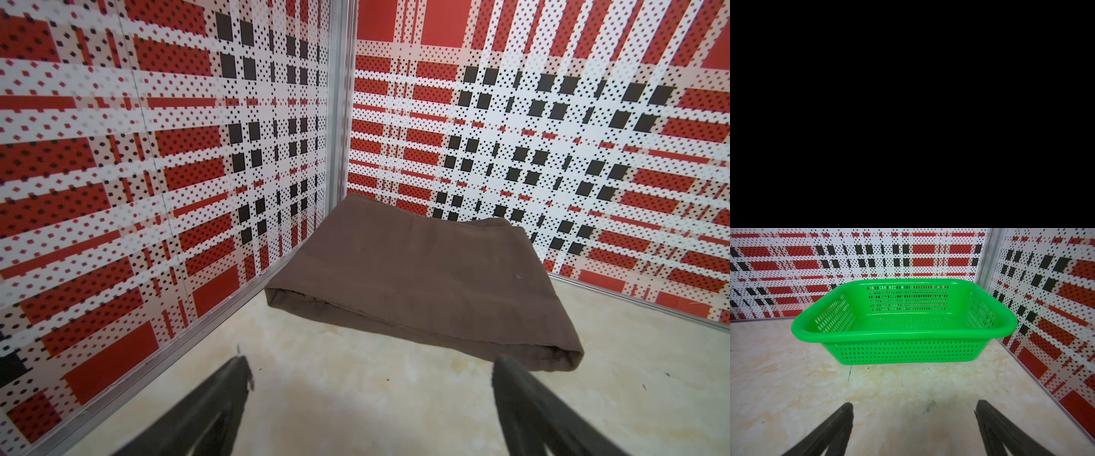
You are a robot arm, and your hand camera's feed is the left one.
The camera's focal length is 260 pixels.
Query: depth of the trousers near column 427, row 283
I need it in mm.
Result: 329 millimetres
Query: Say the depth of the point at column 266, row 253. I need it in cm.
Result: 42.9 centimetres
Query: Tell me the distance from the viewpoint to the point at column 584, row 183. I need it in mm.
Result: 421 millimetres
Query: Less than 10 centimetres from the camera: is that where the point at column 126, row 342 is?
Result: nope
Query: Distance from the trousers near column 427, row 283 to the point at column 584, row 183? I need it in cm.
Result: 32.3 centimetres
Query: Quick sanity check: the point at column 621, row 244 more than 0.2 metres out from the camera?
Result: yep
